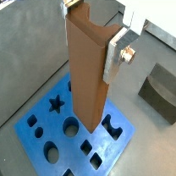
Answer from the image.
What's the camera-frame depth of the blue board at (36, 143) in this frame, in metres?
0.329 m
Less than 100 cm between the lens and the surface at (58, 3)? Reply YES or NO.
YES
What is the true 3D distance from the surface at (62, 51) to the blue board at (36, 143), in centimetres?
26.4 cm
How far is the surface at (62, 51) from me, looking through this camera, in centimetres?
48.8 cm
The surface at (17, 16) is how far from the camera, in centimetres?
38.7 cm
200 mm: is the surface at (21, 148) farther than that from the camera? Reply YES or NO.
YES
